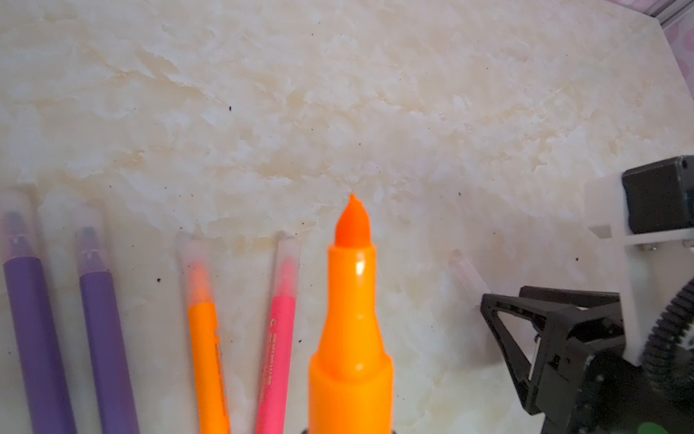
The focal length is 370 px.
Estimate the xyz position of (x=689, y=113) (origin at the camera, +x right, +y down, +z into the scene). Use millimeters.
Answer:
(501, -140, 547)

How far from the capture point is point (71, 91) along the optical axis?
234 millimetres

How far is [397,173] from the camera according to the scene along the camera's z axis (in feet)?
1.01

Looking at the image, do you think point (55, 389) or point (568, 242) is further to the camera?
point (568, 242)

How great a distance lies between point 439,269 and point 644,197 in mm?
141

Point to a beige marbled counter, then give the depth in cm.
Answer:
[290, 58], 30.8 cm

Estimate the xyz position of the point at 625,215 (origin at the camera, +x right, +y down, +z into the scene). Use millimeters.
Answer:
(137, 0, 180)

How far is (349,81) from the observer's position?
1.059 feet

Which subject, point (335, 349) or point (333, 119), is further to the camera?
point (333, 119)

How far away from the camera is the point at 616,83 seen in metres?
0.50

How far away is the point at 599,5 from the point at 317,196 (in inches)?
21.89

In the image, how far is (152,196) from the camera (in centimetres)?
22.9

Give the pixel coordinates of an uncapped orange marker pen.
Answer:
(352, 345)

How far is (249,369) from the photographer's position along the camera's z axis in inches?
8.43

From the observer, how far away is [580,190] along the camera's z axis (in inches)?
15.36

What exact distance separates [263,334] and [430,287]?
0.13m

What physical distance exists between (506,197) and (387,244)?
14.0 centimetres

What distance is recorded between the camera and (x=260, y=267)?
23.8 centimetres

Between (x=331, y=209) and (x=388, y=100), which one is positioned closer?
(x=331, y=209)
